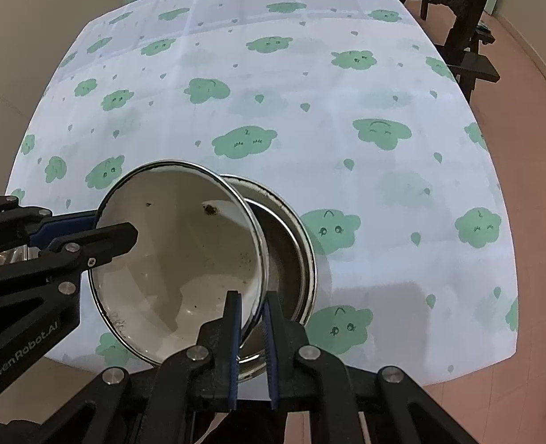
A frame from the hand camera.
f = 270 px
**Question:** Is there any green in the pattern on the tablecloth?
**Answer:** Yes, the tablecloth has green shapes on it.

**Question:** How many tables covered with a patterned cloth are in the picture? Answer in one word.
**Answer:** One

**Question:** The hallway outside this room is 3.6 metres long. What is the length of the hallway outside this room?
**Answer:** 3.6 metres

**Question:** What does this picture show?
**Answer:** Black robot parts reach over a table with a patterned cloth, where a pale round dish with a shiny metal rim is tilted over another round metal-rimmed dish.

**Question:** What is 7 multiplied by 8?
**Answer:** 7 multiplied by 8 is 56.

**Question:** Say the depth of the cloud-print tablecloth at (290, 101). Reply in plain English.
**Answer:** I'd say 12.2 inches.

